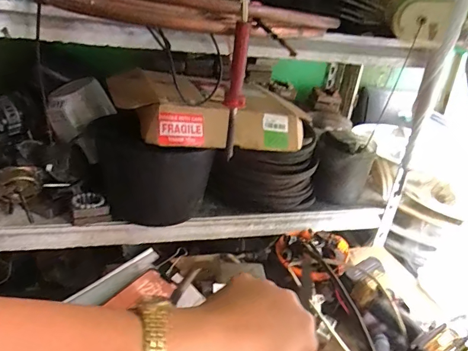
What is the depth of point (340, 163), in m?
0.893
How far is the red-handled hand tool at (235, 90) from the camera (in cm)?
52.6
